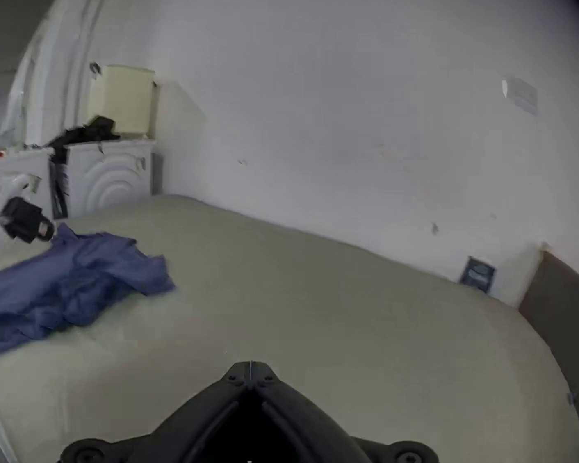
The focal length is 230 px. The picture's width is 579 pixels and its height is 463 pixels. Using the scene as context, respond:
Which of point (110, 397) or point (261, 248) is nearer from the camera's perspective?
point (110, 397)

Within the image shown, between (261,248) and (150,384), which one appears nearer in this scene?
(150,384)

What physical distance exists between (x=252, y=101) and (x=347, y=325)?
42.70 inches

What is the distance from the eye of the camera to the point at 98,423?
147 millimetres

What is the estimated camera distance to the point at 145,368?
0.254 meters

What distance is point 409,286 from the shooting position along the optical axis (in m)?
0.727

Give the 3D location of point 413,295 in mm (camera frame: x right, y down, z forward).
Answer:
(408, 189, 672)

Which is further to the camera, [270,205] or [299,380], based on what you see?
[270,205]

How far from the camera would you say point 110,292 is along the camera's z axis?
34.4 cm

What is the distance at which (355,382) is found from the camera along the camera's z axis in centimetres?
32.1

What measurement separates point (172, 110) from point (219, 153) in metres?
0.497

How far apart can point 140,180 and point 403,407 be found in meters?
1.526

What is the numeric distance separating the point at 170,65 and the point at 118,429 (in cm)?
178.9

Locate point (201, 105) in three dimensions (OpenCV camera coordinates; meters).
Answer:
(-0.477, -0.749, 1.169)

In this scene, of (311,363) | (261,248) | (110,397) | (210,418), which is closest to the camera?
(210,418)

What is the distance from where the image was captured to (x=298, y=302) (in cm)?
51.3

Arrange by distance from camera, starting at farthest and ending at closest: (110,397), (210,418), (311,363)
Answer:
(311,363), (110,397), (210,418)

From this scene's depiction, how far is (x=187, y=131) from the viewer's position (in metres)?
1.244

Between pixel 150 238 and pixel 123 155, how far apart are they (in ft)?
2.401

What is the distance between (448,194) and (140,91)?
1.736 metres

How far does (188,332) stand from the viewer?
350 mm

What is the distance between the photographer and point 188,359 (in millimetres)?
297

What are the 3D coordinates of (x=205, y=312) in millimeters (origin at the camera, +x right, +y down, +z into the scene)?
(-161, 155, 409)
